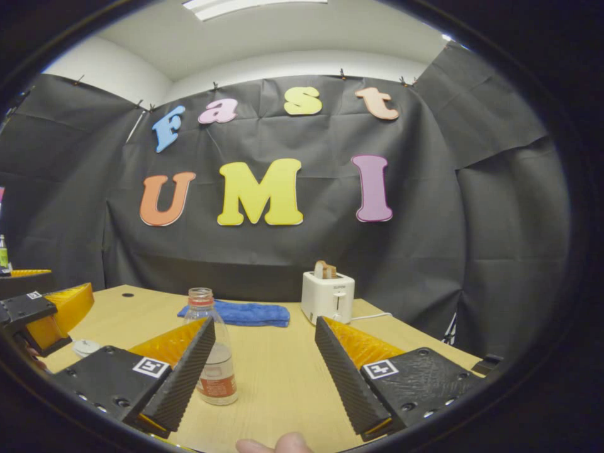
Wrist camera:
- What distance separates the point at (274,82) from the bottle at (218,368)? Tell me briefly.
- Between the point at (274,82) and the bottle at (218,368), the distance is 1544 millimetres.
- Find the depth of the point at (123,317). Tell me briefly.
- The camera sees the point at (123,317) at a depth of 375 millimetres.
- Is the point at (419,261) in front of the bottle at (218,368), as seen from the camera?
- nope
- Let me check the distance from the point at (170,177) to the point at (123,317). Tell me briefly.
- A string stretched from the point at (170,177) to the point at (123,317) would measure 815 millimetres.
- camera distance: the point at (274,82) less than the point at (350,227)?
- nope
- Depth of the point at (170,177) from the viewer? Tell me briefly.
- The range from the camera to the point at (170,177) is 868 millimetres.
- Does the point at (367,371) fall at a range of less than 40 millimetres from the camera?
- nope
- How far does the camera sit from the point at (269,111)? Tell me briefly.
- Measured from the camera, the point at (269,111) is 941 millimetres away.
